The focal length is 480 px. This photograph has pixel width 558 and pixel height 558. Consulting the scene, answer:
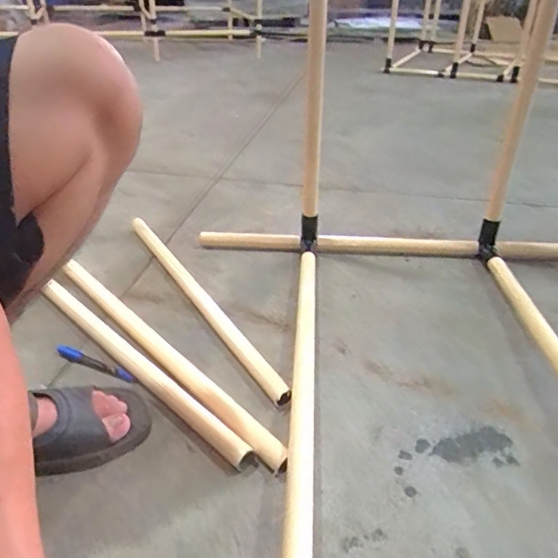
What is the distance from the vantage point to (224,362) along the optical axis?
68.9 centimetres

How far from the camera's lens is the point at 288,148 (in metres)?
1.514

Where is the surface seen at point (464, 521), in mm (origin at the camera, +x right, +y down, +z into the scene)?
(194, 254, 497)

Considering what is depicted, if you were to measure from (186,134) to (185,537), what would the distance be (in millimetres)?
1528

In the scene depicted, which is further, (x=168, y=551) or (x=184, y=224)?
(x=184, y=224)

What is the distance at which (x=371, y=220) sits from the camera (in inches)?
43.41

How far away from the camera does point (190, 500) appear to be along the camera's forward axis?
0.510 m

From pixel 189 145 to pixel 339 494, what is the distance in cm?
140.1

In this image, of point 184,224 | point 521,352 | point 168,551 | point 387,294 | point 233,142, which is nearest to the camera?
point 168,551

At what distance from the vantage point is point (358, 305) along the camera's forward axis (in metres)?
0.804

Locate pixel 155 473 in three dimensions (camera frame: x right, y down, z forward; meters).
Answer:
(-0.139, 0.219, 0.535)

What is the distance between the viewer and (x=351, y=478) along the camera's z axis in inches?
21.25

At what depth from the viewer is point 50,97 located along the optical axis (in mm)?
393

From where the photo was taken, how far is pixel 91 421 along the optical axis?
548 millimetres

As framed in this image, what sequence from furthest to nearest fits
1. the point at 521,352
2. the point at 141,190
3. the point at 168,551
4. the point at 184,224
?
1. the point at 141,190
2. the point at 184,224
3. the point at 521,352
4. the point at 168,551

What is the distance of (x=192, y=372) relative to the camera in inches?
25.27

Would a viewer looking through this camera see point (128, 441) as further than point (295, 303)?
No

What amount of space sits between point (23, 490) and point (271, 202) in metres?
0.948

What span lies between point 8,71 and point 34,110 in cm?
3.3

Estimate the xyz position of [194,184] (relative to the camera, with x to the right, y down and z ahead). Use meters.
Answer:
(-0.229, -0.256, 1.288)

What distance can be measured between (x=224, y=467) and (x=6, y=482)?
0.944 ft

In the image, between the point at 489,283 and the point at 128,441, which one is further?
the point at 489,283

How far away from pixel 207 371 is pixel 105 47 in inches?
16.04
